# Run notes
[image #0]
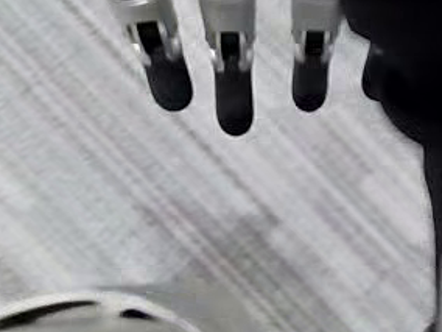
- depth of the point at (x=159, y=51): 0.157 m
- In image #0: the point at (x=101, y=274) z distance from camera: 0.514 m
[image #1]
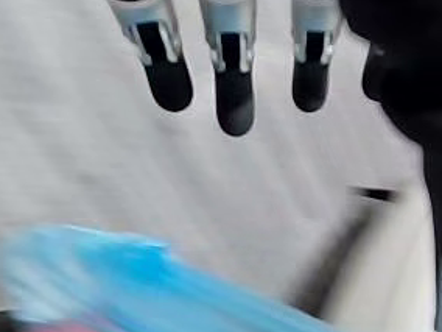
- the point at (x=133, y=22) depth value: 0.150 m
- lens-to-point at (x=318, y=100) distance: 0.194 m
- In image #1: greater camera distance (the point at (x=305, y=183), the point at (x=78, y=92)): the point at (x=305, y=183)
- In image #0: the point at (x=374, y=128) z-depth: 0.577 m
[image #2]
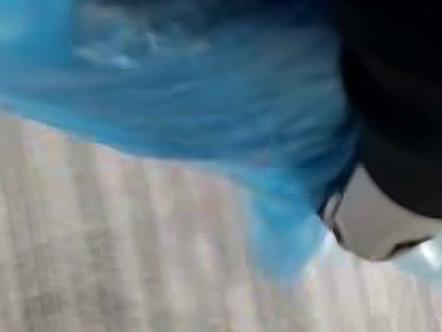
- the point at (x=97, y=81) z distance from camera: 0.102 m
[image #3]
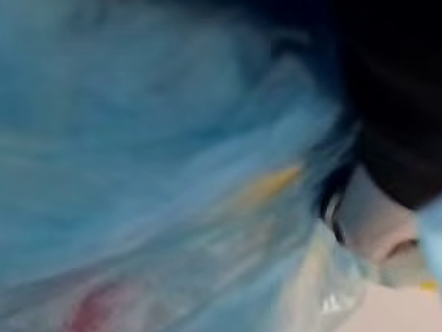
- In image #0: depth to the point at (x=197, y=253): 0.525 m
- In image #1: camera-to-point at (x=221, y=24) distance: 0.153 m
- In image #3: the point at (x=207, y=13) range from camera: 0.073 m
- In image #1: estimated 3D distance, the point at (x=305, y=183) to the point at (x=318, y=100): 0.846 m
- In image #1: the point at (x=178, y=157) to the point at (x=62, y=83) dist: 0.207 m
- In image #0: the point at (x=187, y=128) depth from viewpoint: 0.560 m
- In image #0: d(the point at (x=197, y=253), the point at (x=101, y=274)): 0.101 m
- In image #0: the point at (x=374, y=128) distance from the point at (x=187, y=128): 0.231 m
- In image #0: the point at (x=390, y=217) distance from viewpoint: 0.550 m
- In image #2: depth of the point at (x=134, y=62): 0.096 m
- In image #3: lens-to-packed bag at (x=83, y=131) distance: 0.078 m
